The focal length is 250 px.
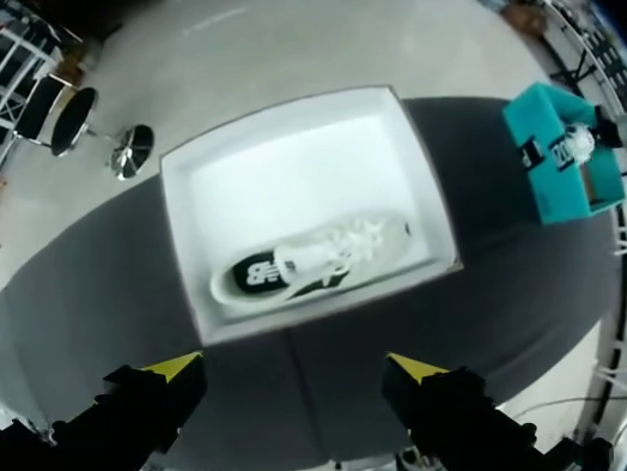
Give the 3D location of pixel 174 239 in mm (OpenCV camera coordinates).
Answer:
(-193, 1, 314)

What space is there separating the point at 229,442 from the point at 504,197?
778mm

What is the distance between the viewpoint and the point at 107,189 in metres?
1.243

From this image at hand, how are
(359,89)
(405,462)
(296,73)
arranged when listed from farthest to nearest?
(296,73), (405,462), (359,89)

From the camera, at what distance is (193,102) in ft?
4.135

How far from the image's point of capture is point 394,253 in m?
0.360

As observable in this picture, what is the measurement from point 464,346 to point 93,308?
81.2 centimetres

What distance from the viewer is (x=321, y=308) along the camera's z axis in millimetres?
316

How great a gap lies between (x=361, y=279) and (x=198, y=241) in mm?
272

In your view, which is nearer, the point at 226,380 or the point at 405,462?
the point at 226,380

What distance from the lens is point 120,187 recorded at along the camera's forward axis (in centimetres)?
123.9

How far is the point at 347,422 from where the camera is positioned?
0.383 metres

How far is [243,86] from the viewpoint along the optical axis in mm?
1250

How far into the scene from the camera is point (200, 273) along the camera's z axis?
34.6cm

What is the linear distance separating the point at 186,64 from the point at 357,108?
164.9 cm

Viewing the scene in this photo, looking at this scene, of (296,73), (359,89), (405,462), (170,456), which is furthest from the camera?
(296,73)

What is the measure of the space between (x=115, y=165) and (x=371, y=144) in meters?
1.593

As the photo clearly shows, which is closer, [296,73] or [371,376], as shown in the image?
[371,376]

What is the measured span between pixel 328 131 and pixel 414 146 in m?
0.157

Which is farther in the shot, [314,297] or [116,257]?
[116,257]

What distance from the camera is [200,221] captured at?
413mm

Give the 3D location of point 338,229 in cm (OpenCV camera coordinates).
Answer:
(3.1, -0.8, 31.7)

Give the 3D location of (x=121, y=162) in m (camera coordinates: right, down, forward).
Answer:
(-1.198, -0.507, 1.220)
